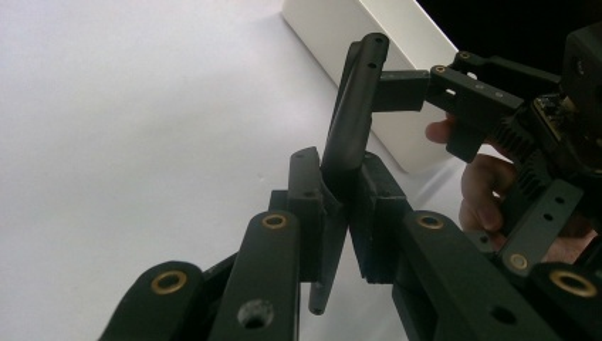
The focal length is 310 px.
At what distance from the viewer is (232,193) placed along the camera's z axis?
0.26 metres

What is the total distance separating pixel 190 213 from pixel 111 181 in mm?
61

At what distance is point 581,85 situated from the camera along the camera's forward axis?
0.13m

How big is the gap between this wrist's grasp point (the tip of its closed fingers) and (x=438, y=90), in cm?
10.0

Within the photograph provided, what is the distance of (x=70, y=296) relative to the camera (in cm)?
18.8

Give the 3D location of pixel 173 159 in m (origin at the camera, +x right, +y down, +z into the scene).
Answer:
(-0.103, -0.008, 0.250)

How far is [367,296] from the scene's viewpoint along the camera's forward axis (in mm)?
271

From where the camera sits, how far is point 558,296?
0.173 ft

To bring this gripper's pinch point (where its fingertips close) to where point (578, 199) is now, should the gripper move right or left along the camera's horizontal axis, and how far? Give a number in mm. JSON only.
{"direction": "right", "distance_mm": 94}

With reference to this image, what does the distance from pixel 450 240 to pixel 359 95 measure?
5.9 centimetres

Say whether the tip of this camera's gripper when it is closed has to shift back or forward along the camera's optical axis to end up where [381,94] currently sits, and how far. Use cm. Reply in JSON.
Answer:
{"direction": "forward", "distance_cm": 6.4}

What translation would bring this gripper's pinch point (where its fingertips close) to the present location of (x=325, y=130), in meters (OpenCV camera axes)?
(0.018, -0.050, 0.221)

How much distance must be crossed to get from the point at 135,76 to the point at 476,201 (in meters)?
0.28

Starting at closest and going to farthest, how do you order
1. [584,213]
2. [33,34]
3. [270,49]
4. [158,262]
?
[584,213], [158,262], [33,34], [270,49]

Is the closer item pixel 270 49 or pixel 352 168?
pixel 352 168

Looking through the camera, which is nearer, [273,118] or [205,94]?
[205,94]

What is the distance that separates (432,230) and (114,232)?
21.6cm

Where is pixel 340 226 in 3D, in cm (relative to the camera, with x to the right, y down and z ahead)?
(1.3, 1.8, 9.8)

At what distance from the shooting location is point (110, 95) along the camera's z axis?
25.0 centimetres

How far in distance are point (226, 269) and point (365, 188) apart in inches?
1.66

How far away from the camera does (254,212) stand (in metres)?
0.26

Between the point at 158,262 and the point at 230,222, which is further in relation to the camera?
the point at 230,222

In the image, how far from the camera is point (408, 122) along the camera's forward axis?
1.040ft

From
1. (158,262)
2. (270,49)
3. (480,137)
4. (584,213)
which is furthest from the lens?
(270,49)

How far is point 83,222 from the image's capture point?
20.6 centimetres

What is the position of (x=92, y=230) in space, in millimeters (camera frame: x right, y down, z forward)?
(-140, 41, 207)

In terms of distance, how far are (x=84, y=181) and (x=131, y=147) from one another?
4.1cm
